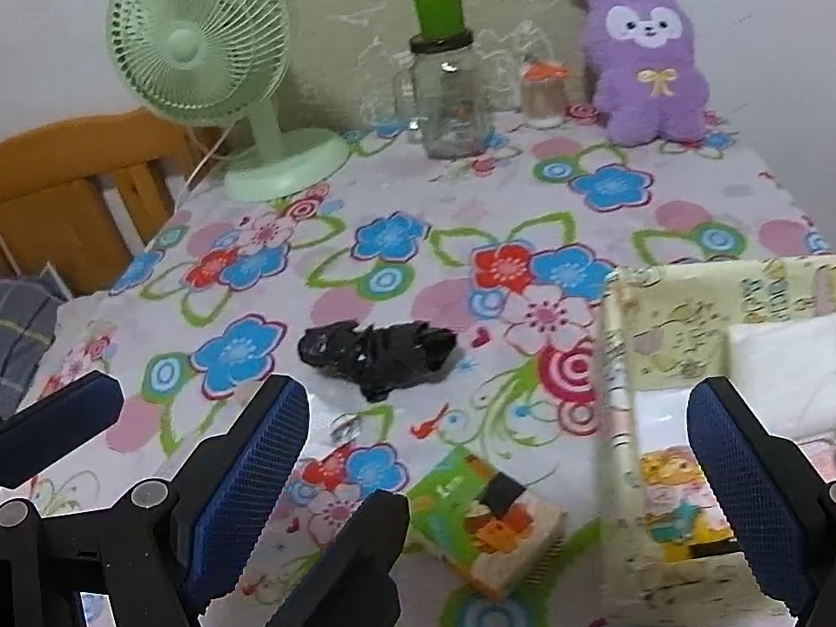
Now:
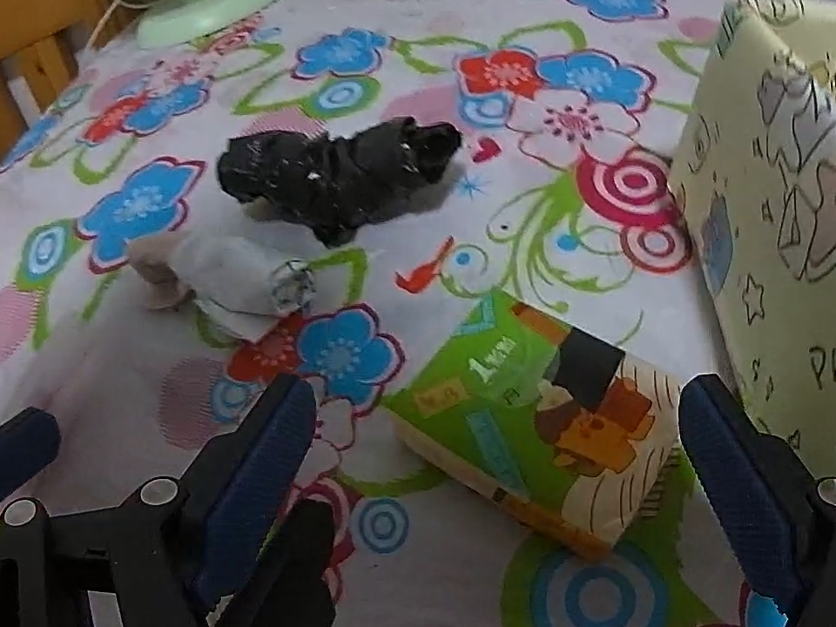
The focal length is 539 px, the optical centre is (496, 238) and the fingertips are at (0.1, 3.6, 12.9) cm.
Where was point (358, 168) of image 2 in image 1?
[389, 356]
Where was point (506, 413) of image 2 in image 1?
[450, 515]
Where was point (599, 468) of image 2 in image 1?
[494, 550]
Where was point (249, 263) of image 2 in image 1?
[318, 413]
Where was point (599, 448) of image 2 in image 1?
[497, 540]
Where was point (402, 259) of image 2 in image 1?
[416, 415]
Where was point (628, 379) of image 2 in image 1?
[522, 504]
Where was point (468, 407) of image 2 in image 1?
[431, 511]
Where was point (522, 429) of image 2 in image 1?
[457, 525]
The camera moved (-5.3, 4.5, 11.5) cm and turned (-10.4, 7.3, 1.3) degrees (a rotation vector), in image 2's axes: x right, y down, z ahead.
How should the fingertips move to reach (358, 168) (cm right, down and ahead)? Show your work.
Same point in image 1: (389, 356)
Lens distortion: too large to triangulate
Depth by eye ≈ 20.7 cm
Right of the camera ≈ -5.5 cm
Down from the camera ≈ -2.8 cm
From the fingertips = (right, down, depth) − fingertips = (-5.5, -2.8, 20.7) − (0.1, 3.6, 12.9) = (-5.6, -6.4, 7.8) cm
Between the fingers? no
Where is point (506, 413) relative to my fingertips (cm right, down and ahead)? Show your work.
Same point in image 1: (450, 515)
Lens distortion: large, but it mostly cancels out here
Without the rotation = (450, 515) rotated by (10.4, -7.3, -1.3) degrees = (390, 406)
Shift in x = 390 − 506 = -116 px
Pixels from centre = 390 − 496 = -106 px
Depth = (focal length × move right − pixels from centre × move ahead) / shift = (539 × (-5.3) − (-106) × 11.5) / (-116) = (-2856.7 − (-1219)) / (-116) = -1637.7 / (-116) = 14.1 cm
Right of the camera ≈ 0.3 cm
Down from the camera ≈ 4.8 cm
From the fingertips = (right, down, depth) − fingertips = (0.3, 4.8, 14.1) − (0.1, 3.6, 12.9) = (0.2, 1.2, 1.2) cm
Between the fingers? maybe
